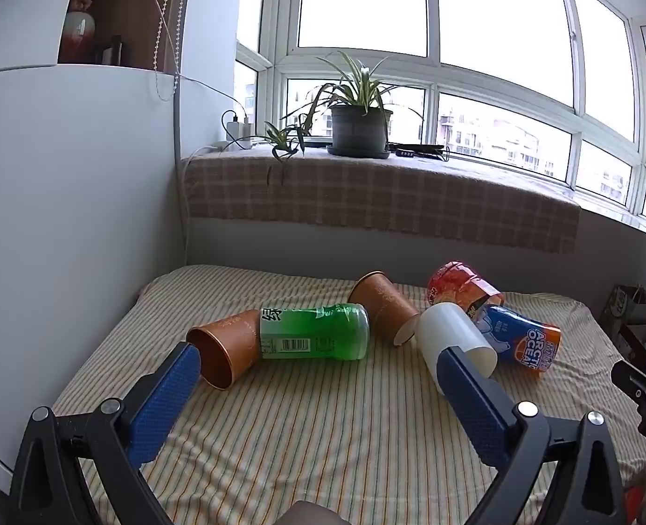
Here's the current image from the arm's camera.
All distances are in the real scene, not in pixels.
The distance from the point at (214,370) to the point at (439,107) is 51.9 inches.
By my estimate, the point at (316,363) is 12.5 inches from the camera.
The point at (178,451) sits 7.5 inches from the camera.
